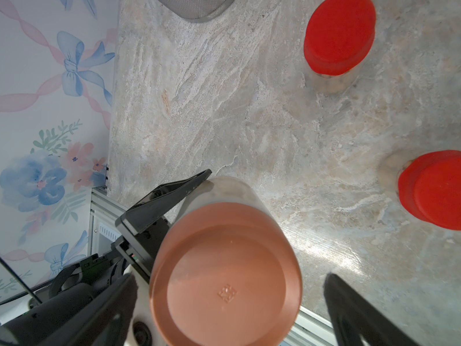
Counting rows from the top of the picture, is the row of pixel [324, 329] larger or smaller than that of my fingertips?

larger

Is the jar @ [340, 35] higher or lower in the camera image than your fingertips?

higher

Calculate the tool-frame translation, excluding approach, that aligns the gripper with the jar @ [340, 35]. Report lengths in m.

0.112 meters to the right and 0.118 meters up

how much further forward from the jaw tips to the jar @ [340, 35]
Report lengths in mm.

183 millimeters

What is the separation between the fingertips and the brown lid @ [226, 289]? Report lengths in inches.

0.2 inches

